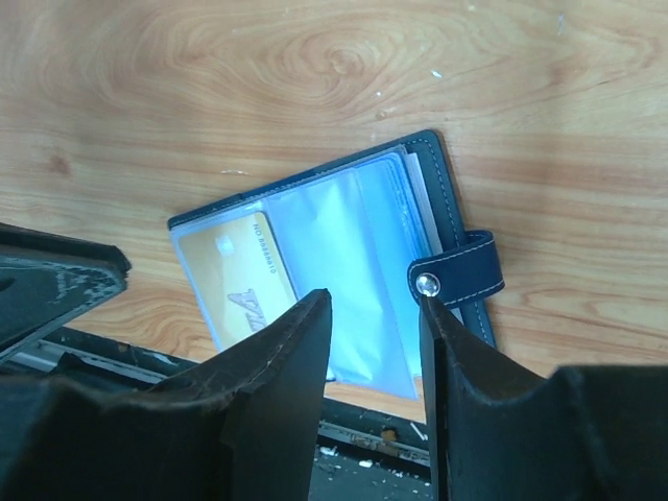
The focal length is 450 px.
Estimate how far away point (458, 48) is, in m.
0.16
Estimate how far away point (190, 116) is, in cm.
21.9
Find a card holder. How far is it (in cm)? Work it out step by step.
Location: (363, 218)
Edges: (309, 170), (385, 390)
Size in the image = √((385 - 309)² + (390 - 170)²) = 233 px
Actual size ≈ 10.3 cm
Depth = focal length · actual size / size in the image = 450 · 10.3 / 233 = 19.9 cm
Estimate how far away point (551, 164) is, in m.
0.16
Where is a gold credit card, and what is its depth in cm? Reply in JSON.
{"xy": [231, 255], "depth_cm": 21.7}
